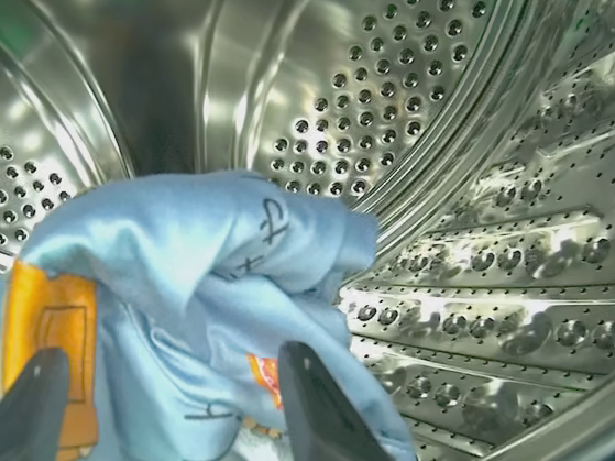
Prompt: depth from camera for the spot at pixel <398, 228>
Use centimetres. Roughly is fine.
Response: 40 centimetres.

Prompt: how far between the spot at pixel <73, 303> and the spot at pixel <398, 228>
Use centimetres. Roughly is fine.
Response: 32 centimetres.

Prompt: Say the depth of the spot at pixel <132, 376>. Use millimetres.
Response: 104 millimetres.

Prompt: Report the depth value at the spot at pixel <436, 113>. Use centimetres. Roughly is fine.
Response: 38 centimetres.

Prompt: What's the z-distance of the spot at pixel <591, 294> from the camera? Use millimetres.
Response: 273 millimetres.

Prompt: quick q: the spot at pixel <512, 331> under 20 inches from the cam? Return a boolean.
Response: True

